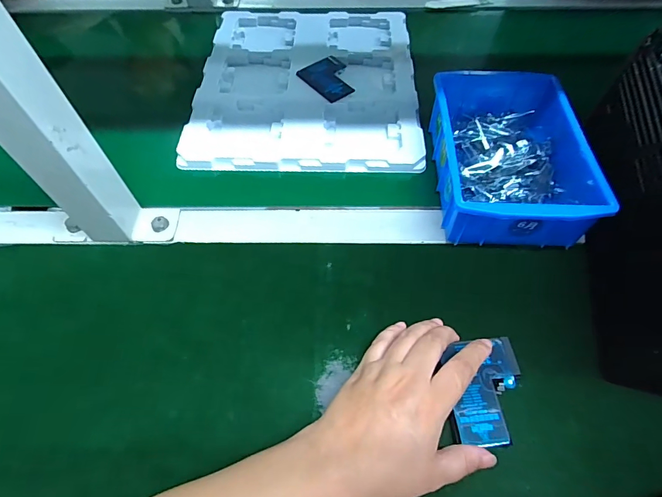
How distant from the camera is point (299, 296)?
0.350m

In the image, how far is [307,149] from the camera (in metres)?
0.437

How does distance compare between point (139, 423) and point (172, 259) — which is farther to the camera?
point (172, 259)

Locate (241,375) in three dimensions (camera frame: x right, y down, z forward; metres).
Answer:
(-0.072, 0.102, 0.309)

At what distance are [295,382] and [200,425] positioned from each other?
0.251 ft

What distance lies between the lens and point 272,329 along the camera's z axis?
33.1 centimetres

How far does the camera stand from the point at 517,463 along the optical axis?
0.904 feet

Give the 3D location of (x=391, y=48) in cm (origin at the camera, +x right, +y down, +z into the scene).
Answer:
(8.6, -28.8, 55.7)

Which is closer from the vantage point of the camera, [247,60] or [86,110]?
[247,60]

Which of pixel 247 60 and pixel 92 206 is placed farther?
pixel 247 60

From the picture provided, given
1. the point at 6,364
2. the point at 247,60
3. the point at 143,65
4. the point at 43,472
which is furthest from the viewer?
the point at 143,65

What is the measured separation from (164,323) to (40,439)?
11.6cm

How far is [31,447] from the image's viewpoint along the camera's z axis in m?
0.285

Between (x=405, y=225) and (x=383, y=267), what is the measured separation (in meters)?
0.055

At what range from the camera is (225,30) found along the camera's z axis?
0.579 meters

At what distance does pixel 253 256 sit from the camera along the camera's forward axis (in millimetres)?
367

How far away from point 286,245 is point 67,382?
0.210m

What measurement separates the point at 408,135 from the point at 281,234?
7.55 inches

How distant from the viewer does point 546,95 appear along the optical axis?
434 millimetres

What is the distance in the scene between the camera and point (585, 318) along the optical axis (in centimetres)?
33.9

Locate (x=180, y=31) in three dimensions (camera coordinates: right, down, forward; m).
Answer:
(-0.431, -0.621, 1.113)

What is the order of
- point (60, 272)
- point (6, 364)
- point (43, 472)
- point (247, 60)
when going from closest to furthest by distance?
point (43, 472), point (6, 364), point (60, 272), point (247, 60)

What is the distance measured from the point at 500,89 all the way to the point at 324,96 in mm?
207
